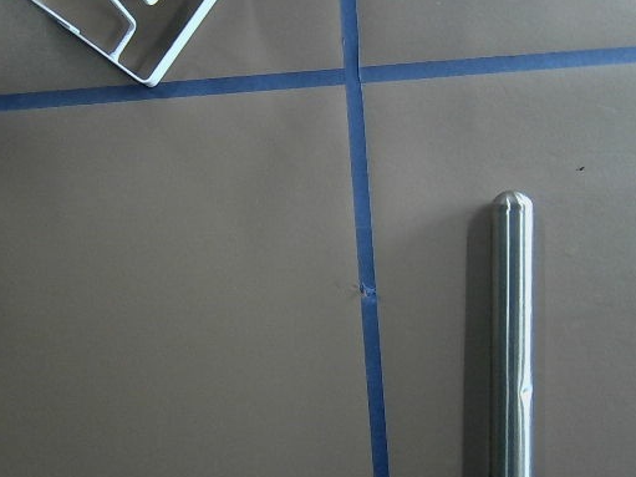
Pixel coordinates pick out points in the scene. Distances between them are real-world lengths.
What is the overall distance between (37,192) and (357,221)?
0.646 feet

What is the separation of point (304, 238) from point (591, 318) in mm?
185

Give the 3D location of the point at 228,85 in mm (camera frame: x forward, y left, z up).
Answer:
(350, 54, 93)

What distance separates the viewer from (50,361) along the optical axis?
35.8 cm

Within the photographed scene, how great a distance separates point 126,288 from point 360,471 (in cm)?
18.5

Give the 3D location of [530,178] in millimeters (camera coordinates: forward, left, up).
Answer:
(356, -130, 37)

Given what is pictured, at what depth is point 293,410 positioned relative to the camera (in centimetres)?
36.3

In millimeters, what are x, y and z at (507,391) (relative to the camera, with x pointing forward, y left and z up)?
(353, -114, -92)

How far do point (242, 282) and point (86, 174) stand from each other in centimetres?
11.5

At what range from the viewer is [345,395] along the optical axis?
363mm

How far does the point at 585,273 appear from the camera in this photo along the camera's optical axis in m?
0.361

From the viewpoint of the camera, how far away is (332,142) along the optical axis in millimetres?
353

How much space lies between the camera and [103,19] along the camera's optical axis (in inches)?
13.52

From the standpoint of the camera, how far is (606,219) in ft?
1.178

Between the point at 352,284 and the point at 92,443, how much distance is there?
191mm

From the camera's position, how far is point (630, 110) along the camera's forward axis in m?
0.355

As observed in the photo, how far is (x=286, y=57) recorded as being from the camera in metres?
0.349

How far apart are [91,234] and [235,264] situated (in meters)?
0.091
